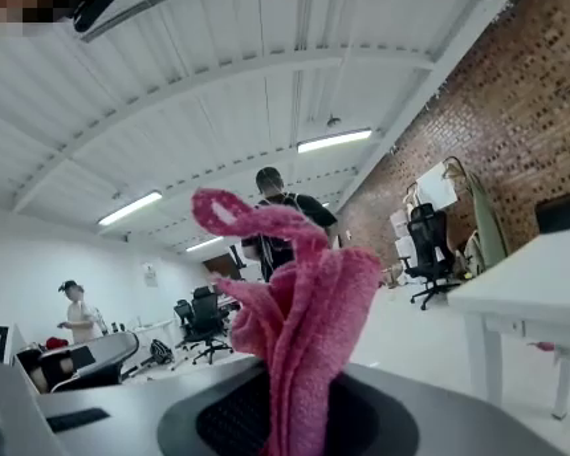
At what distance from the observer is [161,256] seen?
195.25 inches

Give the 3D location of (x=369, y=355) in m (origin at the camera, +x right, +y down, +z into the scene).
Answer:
(0.744, 1.104, 1.441)

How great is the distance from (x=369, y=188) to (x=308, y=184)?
154.3cm

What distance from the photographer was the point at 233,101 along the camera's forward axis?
217.1 cm

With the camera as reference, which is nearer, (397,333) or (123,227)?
(397,333)

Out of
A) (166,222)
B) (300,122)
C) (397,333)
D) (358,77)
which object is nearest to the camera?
(397,333)

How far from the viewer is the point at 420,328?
1.54m

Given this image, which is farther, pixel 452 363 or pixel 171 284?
pixel 171 284

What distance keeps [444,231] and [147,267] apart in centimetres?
570.2

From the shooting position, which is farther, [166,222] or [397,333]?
[166,222]

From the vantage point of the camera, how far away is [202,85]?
1655 mm

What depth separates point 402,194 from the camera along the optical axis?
3400mm

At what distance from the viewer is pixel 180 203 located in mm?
3894

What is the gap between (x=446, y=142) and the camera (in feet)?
7.09

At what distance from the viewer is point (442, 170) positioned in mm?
1984

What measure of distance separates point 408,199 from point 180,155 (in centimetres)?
330.5

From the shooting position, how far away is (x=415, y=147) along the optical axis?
108.38 inches

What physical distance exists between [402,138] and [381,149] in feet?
2.09

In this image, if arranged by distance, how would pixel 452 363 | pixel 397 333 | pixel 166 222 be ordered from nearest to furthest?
1. pixel 452 363
2. pixel 397 333
3. pixel 166 222

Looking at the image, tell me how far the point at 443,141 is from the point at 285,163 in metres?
2.69

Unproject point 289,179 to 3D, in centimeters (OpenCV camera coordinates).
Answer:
(10.5, -112.2, 461.4)

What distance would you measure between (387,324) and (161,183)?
3.91 metres

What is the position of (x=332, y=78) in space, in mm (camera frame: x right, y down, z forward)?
(561, -1864, 2199)
